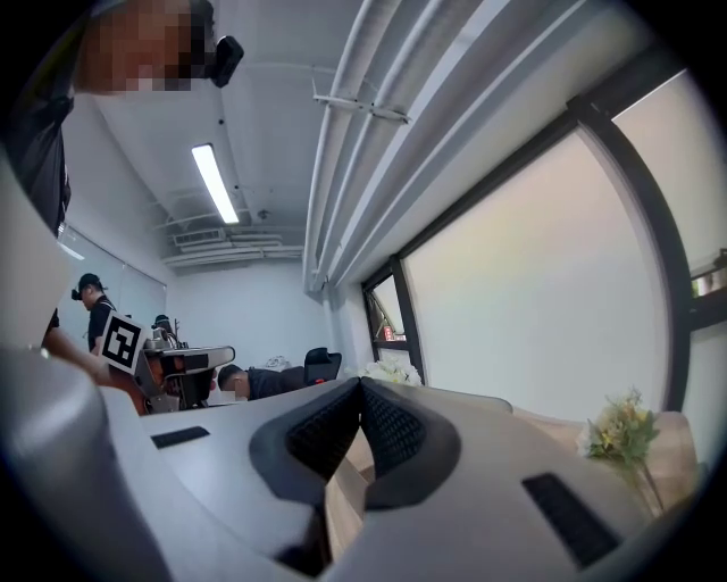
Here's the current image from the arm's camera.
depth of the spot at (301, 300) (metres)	3.0
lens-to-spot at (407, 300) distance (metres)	1.5
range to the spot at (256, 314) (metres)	2.7
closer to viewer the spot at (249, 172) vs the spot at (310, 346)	spot at (249, 172)
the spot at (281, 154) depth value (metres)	1.6
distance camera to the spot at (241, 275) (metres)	2.8
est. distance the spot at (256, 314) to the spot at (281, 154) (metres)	2.5
